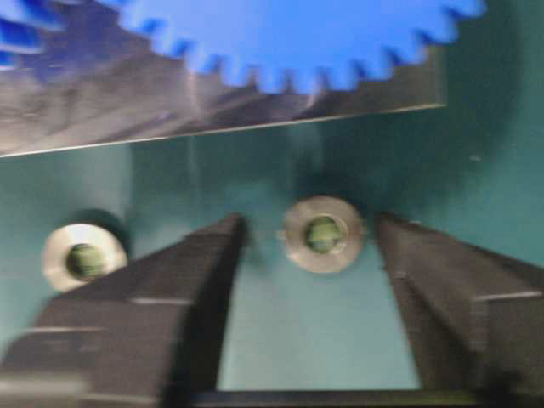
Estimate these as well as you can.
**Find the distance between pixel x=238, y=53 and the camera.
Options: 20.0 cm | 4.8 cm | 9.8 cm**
9.8 cm

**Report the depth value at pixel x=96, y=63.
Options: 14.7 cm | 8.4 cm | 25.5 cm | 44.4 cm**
14.7 cm

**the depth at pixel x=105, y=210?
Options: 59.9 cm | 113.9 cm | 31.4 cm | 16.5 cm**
16.5 cm

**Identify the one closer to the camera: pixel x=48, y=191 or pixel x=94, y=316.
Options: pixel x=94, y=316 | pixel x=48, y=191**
pixel x=94, y=316

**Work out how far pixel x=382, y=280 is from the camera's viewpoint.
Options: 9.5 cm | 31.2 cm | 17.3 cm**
17.3 cm

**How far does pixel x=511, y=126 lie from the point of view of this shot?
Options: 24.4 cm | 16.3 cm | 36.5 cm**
16.3 cm

